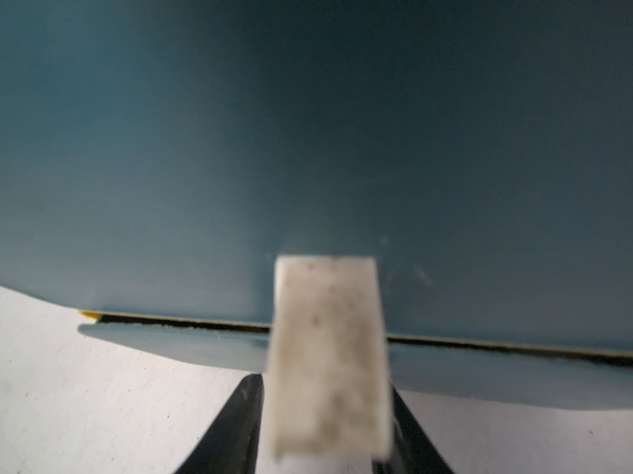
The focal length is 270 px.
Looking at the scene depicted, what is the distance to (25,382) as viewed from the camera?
16.1 centimetres

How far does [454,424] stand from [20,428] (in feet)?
0.755

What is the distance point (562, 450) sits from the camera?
10.7cm

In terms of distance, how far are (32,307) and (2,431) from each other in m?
0.074

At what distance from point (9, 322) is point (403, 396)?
0.873 feet

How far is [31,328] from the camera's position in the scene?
18.1 cm

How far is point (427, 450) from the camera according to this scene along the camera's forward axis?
6.2 centimetres

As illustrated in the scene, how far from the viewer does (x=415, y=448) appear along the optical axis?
6.2 centimetres

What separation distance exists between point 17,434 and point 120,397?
0.198ft

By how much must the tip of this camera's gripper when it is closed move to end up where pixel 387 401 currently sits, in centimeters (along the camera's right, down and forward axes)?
(1.0, -2.7, -5.5)

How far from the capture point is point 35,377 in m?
0.162

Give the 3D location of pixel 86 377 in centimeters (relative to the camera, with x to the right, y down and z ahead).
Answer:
(-13.6, 7.8, 15.7)

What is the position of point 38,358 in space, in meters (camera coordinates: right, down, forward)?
(-0.177, 0.073, 0.168)

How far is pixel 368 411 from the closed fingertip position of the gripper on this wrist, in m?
0.062

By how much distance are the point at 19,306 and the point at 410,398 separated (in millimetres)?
271

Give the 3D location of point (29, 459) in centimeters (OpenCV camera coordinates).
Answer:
(-15.1, 10.9, 13.9)

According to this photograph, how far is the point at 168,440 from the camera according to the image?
0.132 m

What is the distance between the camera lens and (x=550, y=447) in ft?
0.355

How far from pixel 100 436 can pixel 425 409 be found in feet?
0.545

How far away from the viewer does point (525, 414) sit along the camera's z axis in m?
0.115
